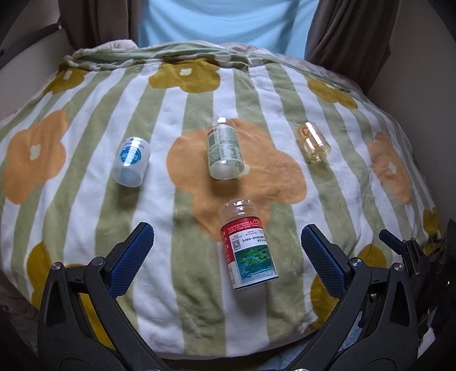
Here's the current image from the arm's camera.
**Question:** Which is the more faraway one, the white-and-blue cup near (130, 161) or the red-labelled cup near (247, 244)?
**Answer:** I'd go with the white-and-blue cup.

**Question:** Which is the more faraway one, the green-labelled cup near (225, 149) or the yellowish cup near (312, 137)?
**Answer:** I'd go with the yellowish cup.

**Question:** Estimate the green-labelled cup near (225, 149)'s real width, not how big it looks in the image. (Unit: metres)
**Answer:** roughly 0.058 m

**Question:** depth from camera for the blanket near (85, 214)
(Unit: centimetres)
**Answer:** The depth is 22.9 cm.

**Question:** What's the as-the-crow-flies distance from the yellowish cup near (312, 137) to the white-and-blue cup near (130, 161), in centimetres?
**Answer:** Straight line: 36.7 cm.

